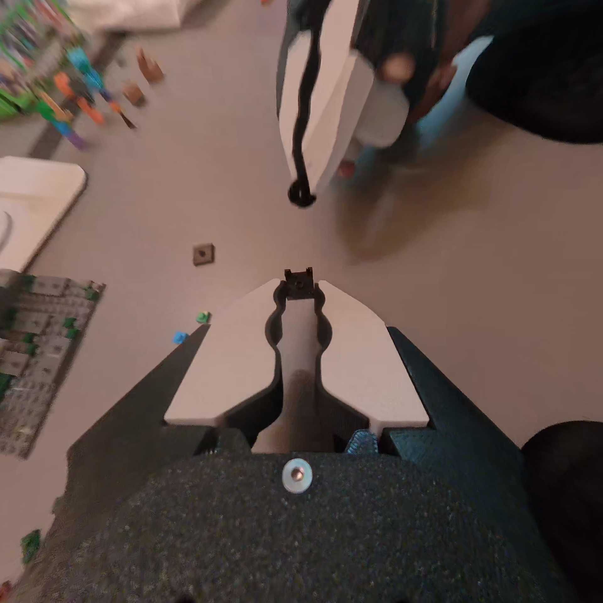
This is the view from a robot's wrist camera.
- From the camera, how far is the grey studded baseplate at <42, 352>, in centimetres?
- Depth: 19.5 centimetres.
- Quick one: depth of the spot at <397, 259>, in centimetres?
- The spot at <397, 259> sits about 17.2 centimetres away.
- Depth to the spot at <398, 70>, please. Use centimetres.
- Depth: 11.6 centimetres.
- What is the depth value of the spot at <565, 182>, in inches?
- About 6.7 inches from the camera.
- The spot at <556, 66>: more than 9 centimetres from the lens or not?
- yes
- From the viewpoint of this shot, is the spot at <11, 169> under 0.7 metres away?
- yes
